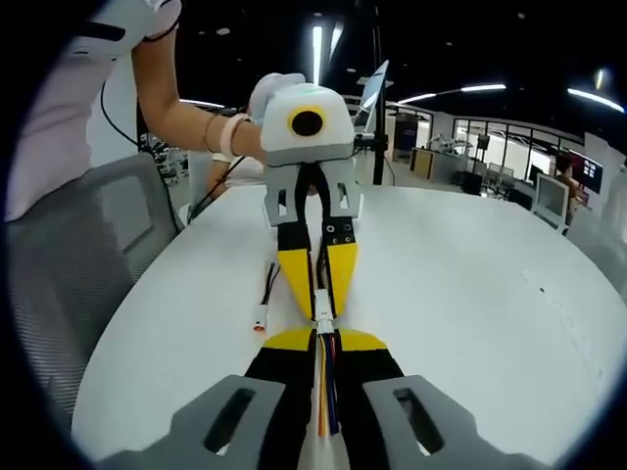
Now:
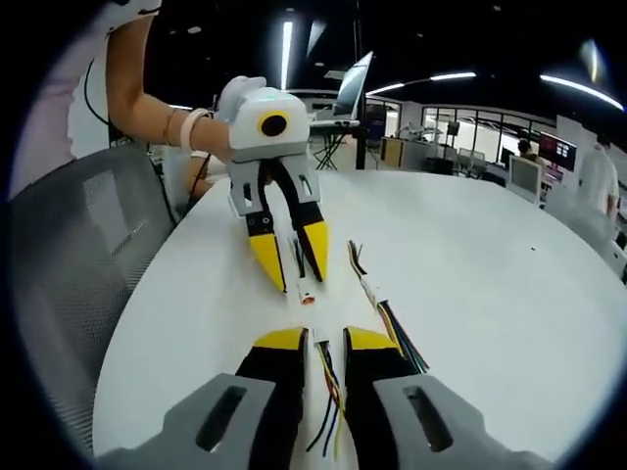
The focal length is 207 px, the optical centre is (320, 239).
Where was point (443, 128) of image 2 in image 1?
[473, 141]
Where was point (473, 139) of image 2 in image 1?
[503, 154]
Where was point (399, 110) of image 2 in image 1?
[430, 120]
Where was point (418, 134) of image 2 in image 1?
[449, 146]
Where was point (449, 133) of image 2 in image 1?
[479, 147]
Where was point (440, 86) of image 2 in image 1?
[471, 98]
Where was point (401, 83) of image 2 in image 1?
[432, 93]
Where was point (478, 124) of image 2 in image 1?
[508, 139]
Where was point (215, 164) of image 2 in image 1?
[236, 167]
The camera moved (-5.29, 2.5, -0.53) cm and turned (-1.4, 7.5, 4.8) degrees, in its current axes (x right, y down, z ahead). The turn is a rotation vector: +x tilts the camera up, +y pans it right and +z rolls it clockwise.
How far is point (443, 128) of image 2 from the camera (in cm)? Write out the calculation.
Same point in image 1: (473, 141)
Lens distortion: too large to triangulate
Estimated depth: about 455.1 cm
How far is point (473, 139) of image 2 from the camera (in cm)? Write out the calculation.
Same point in image 1: (503, 154)
Lens distortion: too large to triangulate
Estimated depth: about 375.8 cm
